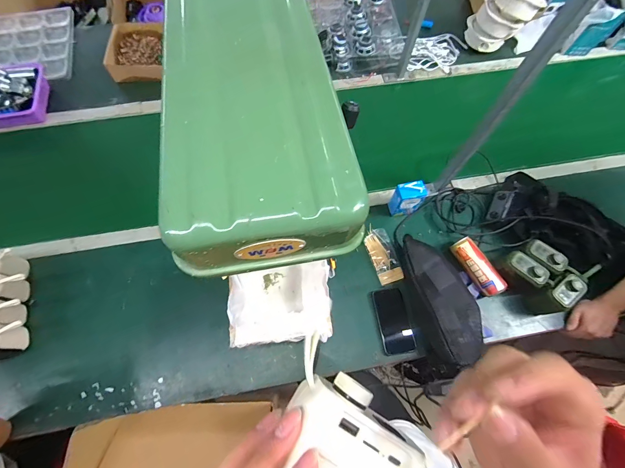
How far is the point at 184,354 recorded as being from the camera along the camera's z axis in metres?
0.69

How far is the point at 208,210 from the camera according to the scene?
0.19 metres

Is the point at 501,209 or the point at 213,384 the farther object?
the point at 501,209

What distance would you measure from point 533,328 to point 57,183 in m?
1.65

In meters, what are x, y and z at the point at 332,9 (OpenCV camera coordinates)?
(0.073, -0.820, 1.093)

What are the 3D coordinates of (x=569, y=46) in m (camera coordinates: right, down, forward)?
(0.919, -0.673, 1.078)

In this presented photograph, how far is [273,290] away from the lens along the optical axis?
0.56 metres

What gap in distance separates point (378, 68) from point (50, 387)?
49.87 inches

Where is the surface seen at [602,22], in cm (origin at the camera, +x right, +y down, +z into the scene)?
(95.7, -69.8, 99.4)

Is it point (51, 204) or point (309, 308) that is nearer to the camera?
point (309, 308)

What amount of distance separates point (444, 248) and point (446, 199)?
14.5 cm

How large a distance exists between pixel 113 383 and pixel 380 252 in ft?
2.25

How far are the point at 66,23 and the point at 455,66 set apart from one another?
1.39m

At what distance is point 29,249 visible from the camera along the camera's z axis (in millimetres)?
758

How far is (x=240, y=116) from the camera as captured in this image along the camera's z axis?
0.708 ft

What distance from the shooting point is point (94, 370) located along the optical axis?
2.228 feet

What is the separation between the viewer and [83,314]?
2.342 ft

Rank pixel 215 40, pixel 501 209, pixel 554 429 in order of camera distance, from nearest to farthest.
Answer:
1. pixel 554 429
2. pixel 215 40
3. pixel 501 209

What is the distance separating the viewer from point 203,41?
0.814 feet

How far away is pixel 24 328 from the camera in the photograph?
67.7 cm

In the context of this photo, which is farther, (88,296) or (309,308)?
(88,296)

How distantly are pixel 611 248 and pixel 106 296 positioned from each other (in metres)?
1.19

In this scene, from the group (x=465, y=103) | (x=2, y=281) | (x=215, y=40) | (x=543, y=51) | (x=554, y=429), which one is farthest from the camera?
(x=465, y=103)
